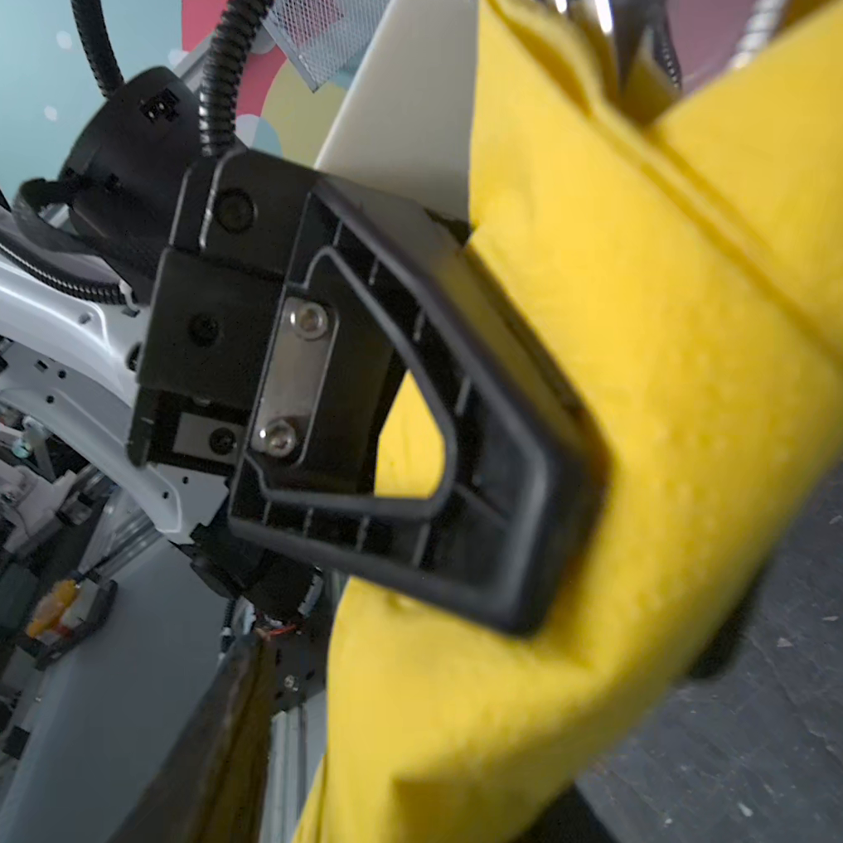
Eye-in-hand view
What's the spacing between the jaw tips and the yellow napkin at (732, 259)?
8.3 cm
